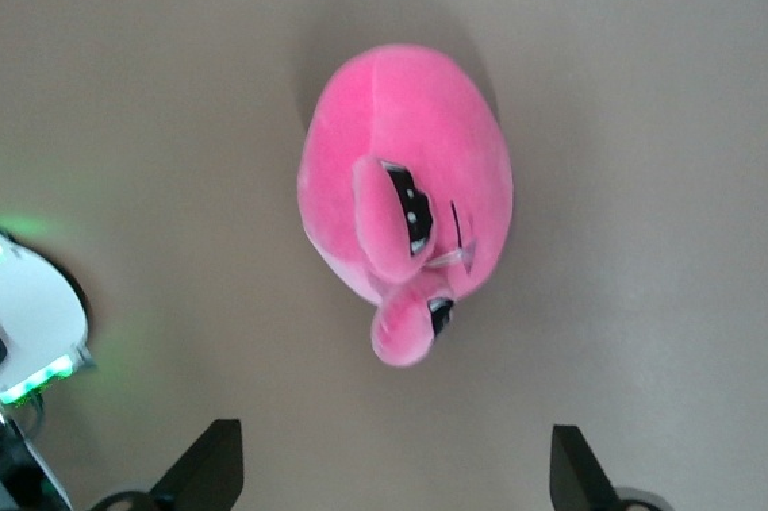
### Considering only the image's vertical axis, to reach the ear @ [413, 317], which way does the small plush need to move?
Down.

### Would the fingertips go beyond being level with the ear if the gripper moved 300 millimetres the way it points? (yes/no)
Yes.

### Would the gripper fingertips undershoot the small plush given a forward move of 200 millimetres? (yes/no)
No.

